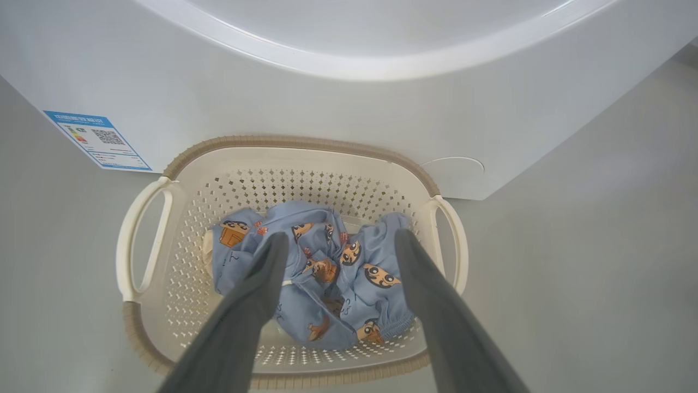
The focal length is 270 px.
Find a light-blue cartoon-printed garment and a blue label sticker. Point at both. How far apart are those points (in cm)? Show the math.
Light-blue cartoon-printed garment: pixel (342, 306), depth ~ 27.5 cm
Blue label sticker: pixel (90, 131), depth ~ 27.7 cm
Gap in the image plane ~ 32.3 cm
Depth gap = 27.7 - 27.5 = 0.2 cm
Distance = sqrt(gap in the image plane**2 + depth gap**2) = sqrt(32.3**2 + 0.2**2) = 32.3 cm
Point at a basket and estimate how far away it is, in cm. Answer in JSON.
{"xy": [236, 172], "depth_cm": 30.8}
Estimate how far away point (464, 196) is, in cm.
42.9
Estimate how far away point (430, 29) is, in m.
0.20
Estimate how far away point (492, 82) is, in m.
0.23
